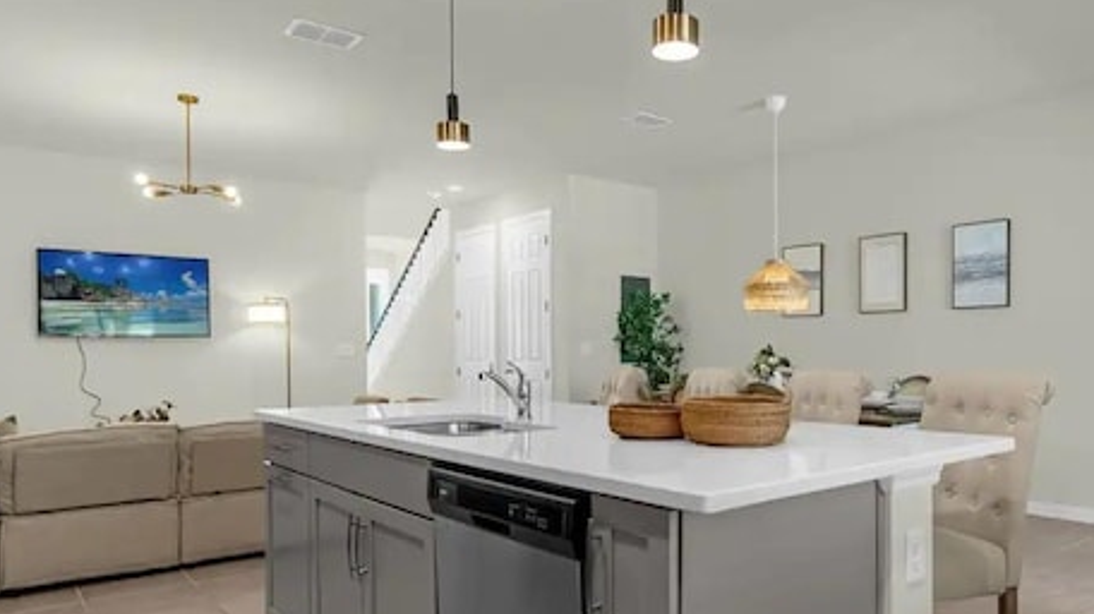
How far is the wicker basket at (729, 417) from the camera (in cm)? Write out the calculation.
Edges: (680, 420), (791, 420)
Physical size ≈ 26.3 cm
Size in the image = 791 - 680 = 111 px
Focal length ≈ 820 px
Depth = focal length × physical size / size in the image = 820 × 26.3 / 111 = 194.3 cm
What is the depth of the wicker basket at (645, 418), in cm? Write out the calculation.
Edges: (606, 420), (681, 420)
Physical size ≈ 19.4 cm
Size in the image = 681 - 606 = 75 px
Depth = focal length × physical size / size in the image = 820 × 19.4 / 75 = 212.1 cm
